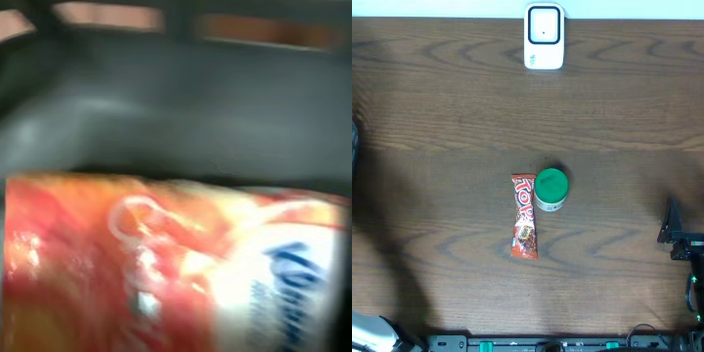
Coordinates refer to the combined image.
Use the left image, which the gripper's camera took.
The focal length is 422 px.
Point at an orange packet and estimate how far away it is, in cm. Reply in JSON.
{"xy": [158, 280], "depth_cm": 9.0}
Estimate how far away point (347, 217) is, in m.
0.11
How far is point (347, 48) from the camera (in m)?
0.10
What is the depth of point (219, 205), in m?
0.09
